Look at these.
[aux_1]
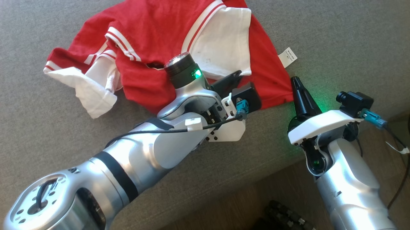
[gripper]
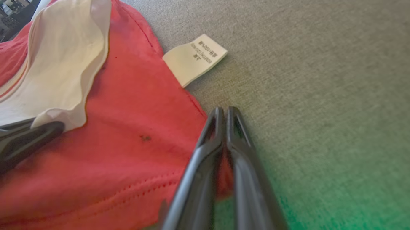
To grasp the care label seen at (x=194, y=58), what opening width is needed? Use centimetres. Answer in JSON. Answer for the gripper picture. {"result_cm": 3.0}
